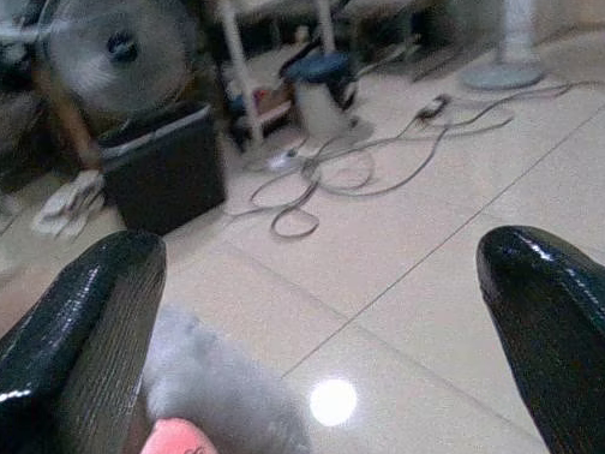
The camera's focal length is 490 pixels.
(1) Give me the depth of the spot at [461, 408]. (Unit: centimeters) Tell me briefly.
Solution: Depth: 92.6 centimeters.
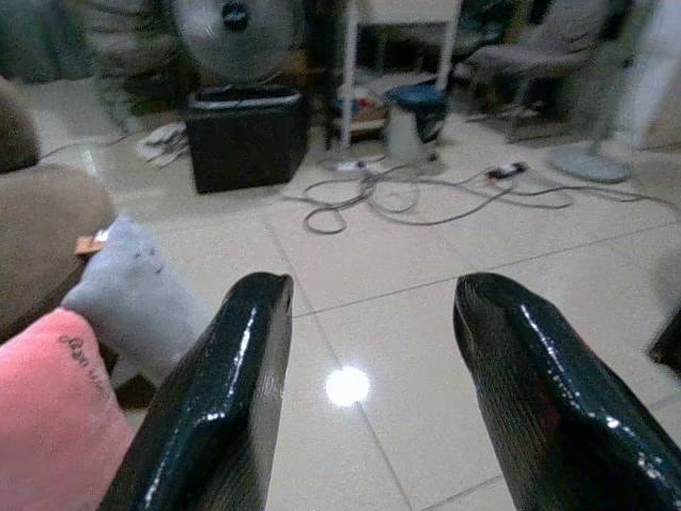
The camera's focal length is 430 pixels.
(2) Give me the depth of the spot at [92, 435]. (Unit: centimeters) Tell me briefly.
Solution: Depth: 69.7 centimeters.
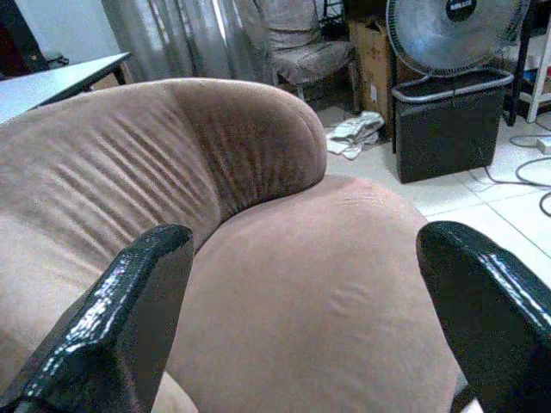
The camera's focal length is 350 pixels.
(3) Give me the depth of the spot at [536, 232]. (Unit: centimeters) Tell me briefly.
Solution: Depth: 107.9 centimeters.
